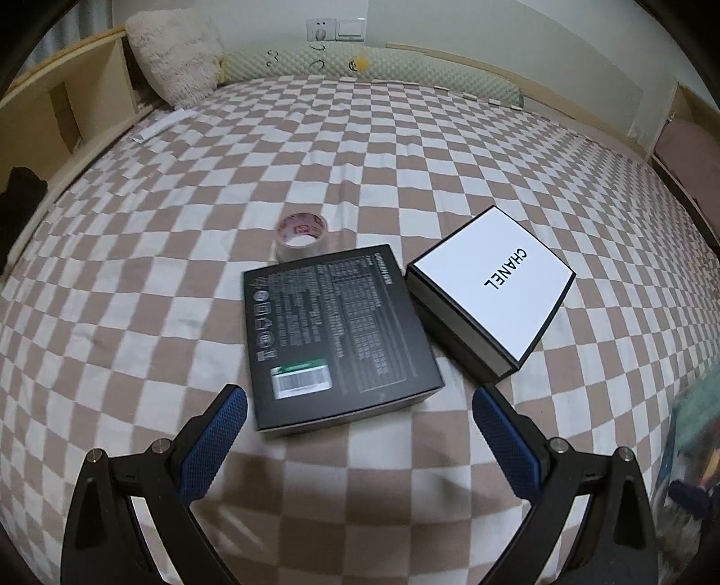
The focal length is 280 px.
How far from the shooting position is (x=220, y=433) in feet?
0.28

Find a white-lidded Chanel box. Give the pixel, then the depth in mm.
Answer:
[490, 288], 160 mm

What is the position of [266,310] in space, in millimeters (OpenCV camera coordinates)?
(-52, 1, 152)

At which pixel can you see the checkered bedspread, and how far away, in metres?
(360,157), 0.312 metres

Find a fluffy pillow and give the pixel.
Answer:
(176, 54)

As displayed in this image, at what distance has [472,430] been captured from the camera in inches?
6.27

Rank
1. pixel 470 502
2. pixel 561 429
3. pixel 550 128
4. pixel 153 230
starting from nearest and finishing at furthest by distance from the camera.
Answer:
pixel 470 502 < pixel 561 429 < pixel 153 230 < pixel 550 128

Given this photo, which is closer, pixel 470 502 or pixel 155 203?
pixel 470 502

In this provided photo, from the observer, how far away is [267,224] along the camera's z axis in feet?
0.80

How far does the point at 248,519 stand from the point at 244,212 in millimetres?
263

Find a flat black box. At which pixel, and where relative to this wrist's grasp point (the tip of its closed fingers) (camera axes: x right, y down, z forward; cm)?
[338, 333], offset (-1.0, -2.2, 1.6)

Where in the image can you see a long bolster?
(369,67)

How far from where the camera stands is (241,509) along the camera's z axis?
12.7cm

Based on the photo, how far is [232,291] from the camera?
0.21 m

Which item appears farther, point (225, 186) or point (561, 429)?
point (225, 186)

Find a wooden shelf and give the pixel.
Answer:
(59, 104)

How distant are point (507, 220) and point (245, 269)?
0.22 metres

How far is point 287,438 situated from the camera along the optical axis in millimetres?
156

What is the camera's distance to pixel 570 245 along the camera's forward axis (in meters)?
0.25

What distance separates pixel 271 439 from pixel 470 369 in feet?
0.46

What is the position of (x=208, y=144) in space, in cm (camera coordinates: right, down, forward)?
(-22.7, -25.1, 32.3)

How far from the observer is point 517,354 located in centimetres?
13.8

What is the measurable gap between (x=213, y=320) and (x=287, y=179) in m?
0.18
